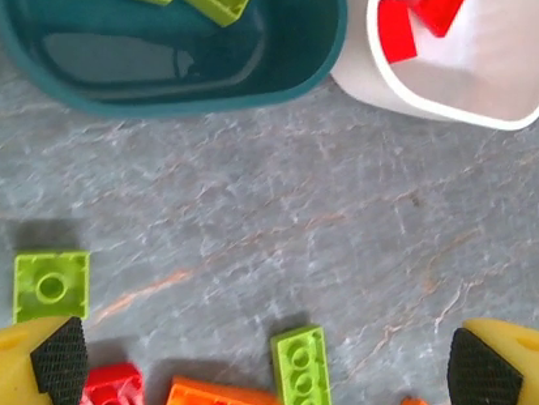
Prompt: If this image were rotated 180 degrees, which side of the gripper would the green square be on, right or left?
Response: Right

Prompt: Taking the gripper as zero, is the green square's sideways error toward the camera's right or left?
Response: Left

